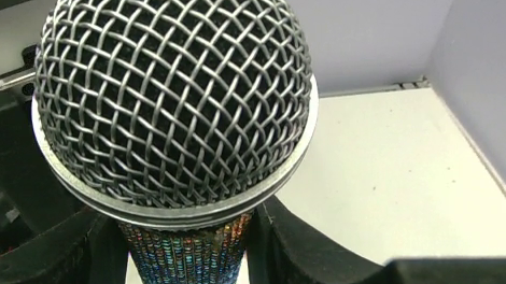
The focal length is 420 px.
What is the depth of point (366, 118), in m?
0.81
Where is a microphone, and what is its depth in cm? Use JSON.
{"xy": [174, 101], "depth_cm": 7.2}
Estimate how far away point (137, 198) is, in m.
0.08
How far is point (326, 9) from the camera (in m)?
0.77
